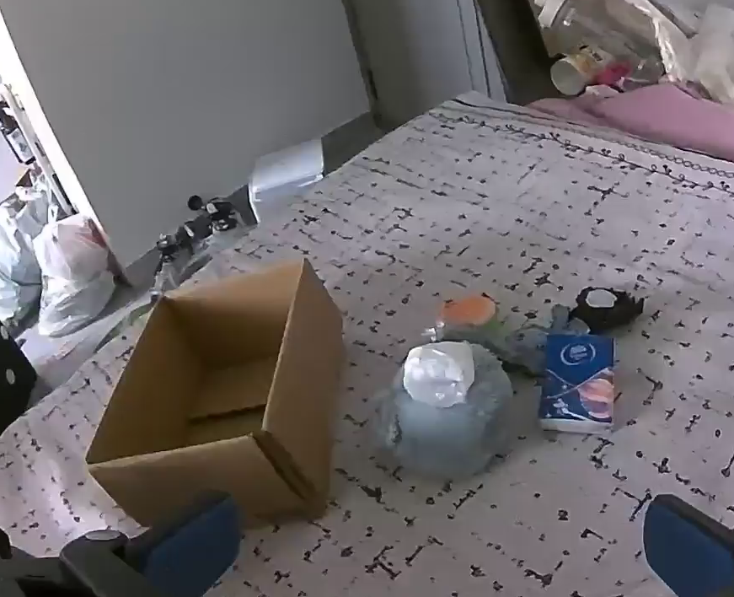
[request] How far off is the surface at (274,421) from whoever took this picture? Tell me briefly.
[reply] Depth: 37.8 cm.
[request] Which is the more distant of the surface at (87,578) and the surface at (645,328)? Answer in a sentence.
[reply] The surface at (645,328) is the more distant one.
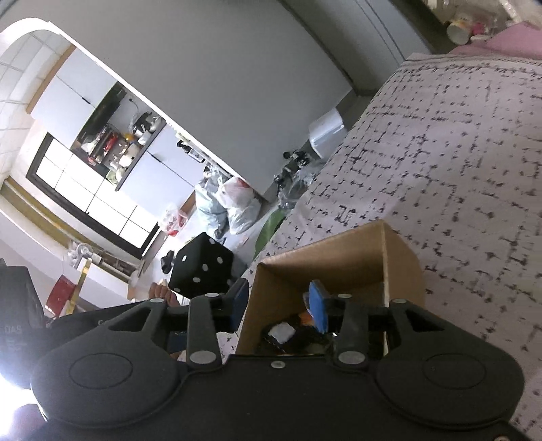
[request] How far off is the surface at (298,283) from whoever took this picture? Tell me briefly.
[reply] Depth: 28.7 cm.
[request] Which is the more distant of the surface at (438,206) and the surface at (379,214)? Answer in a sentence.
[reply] The surface at (379,214) is the more distant one.
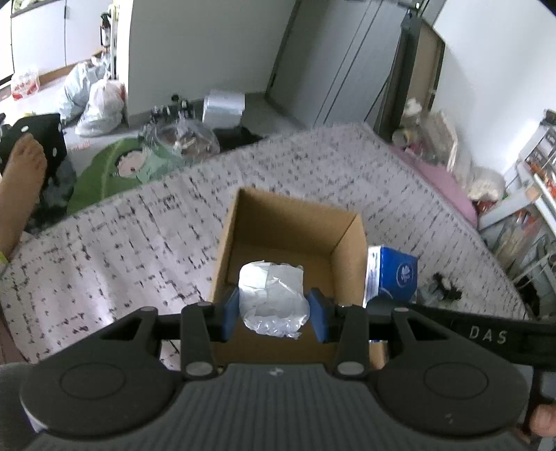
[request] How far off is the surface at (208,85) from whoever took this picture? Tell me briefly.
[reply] Depth: 120.5 cm.
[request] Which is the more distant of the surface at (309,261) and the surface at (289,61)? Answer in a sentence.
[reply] The surface at (289,61) is the more distant one.
